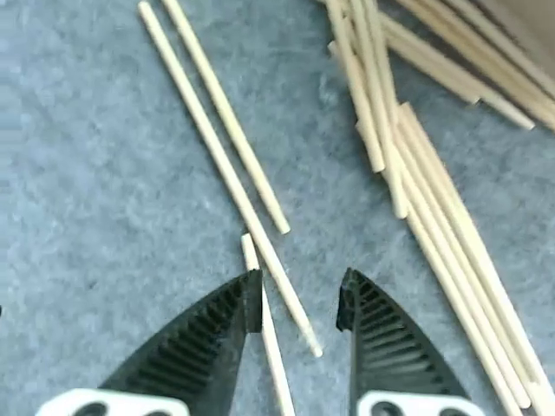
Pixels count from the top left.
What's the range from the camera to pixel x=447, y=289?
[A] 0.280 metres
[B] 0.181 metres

B

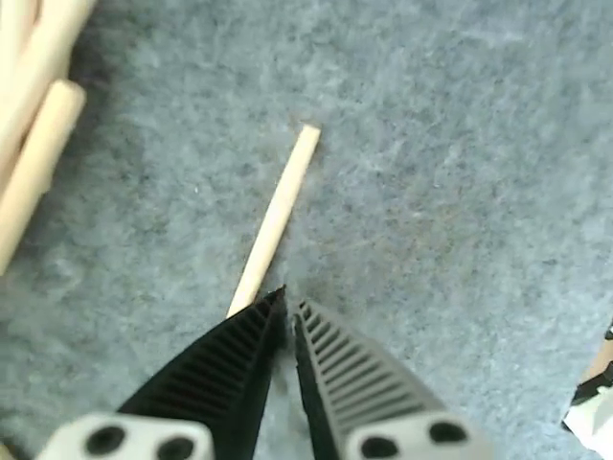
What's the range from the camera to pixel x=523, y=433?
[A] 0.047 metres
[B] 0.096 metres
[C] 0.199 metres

C

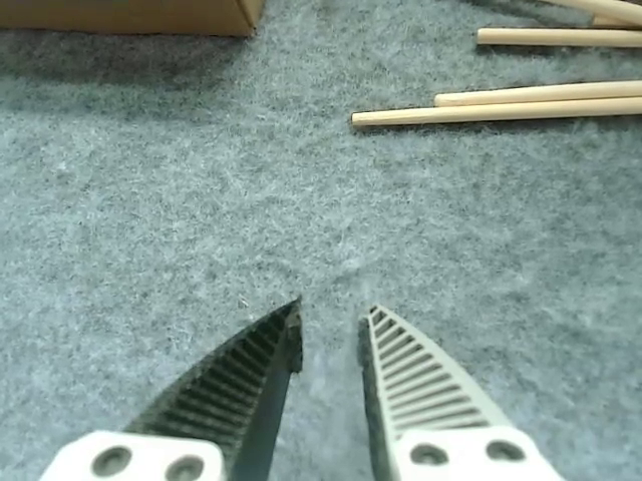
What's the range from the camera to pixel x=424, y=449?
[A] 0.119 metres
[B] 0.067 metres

B

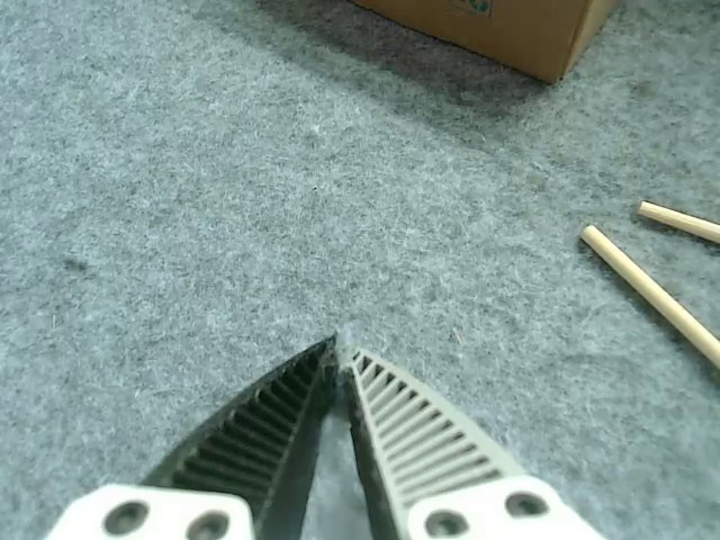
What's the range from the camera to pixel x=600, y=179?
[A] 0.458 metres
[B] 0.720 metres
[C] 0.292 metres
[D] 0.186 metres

D

